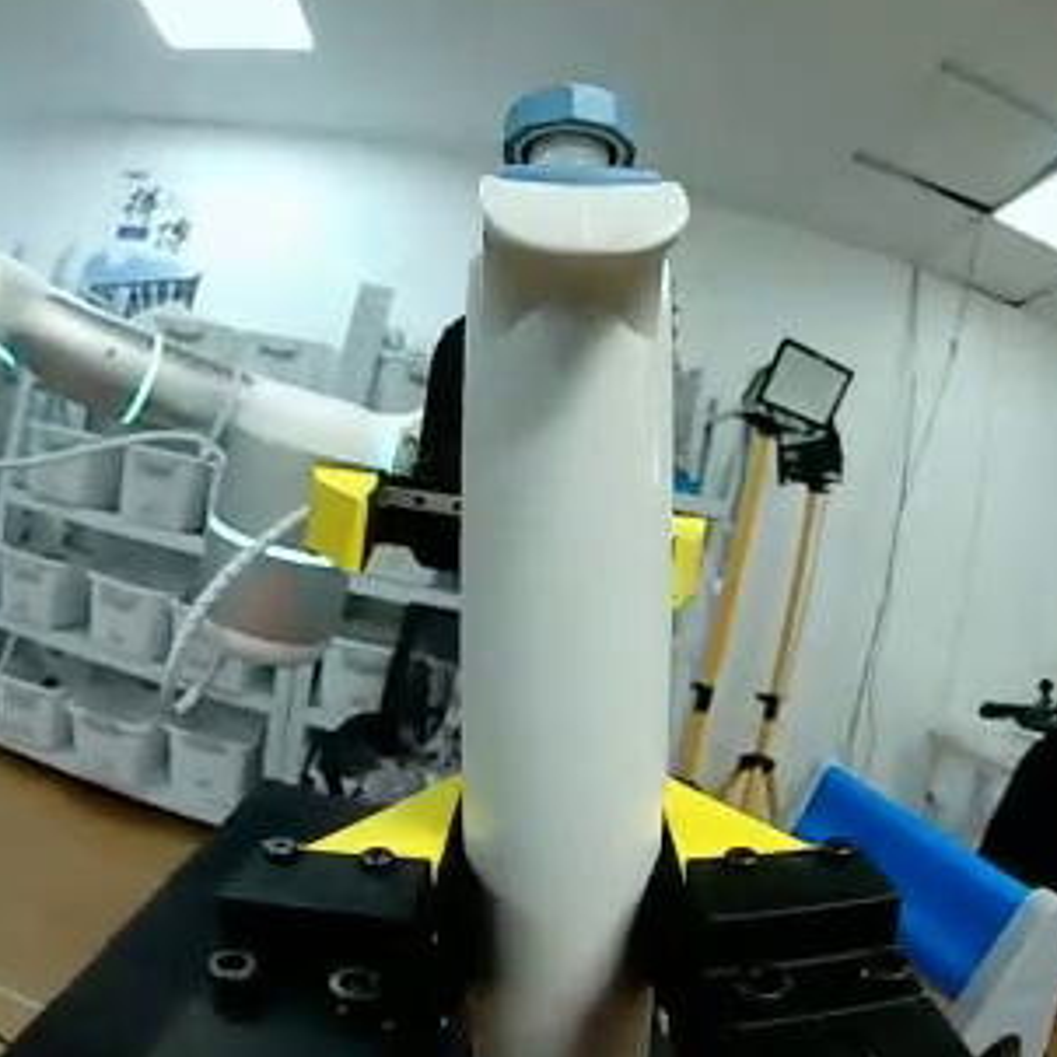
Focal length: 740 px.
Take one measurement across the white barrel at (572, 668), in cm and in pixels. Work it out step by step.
True size ≈ 2.4 cm
Opposite edges: (467, 665), (666, 672)
Size in pixels = √((666 - 467)² + (672 - 665)²) = 199 px
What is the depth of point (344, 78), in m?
2.228
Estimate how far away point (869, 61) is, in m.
1.652
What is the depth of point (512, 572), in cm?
8.3
